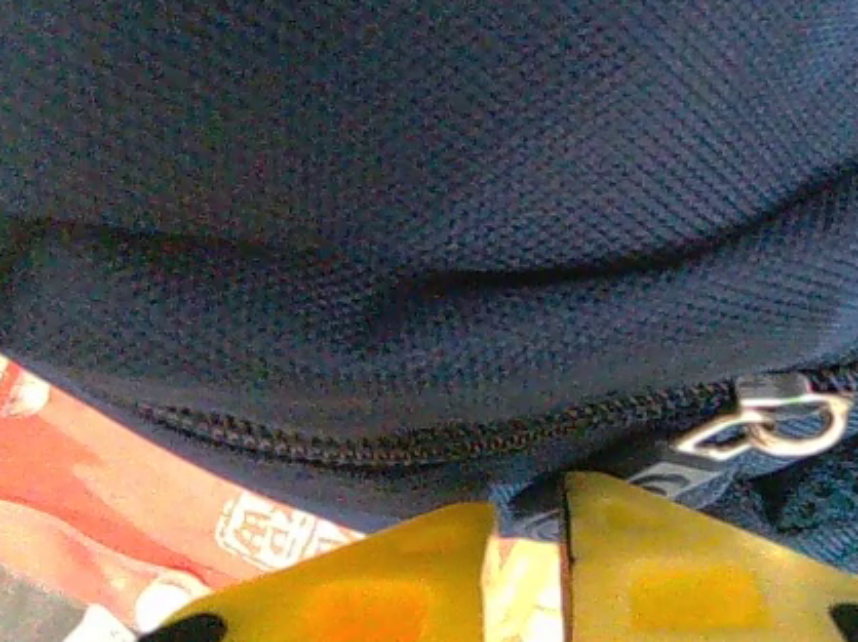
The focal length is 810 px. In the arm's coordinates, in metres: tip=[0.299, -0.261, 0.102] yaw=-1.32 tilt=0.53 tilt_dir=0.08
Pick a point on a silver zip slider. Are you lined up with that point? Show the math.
Silver zip slider: pixel (770, 400)
Where the gripper would land: (523, 504)
Gap right in the picture ~ 0.027 m
Gap up in the picture ~ 0.014 m
Picture right, in the arm's axes = (cos(yaw), sin(yaw)) = (cos(-1.32), sin(-1.32)) = (0.248, -0.969)
Picture up, in the arm's axes = (-sin(yaw), cos(yaw)) = (0.969, 0.248)
Move = gap right * picture right + gap up * picture up = 0.027 * (0.248, -0.969) + 0.014 * (0.969, 0.248) = (0.020, -0.023) m
Goal = tip + move = (0.299, -0.261) + (0.020, -0.023) = (0.319, -0.284) m
Length of the move = sqrt(0.020**2 + (-0.023)**2) = 0.030 m
Lined up (within 0.02 m)? 0.030 >= 0.02, so no
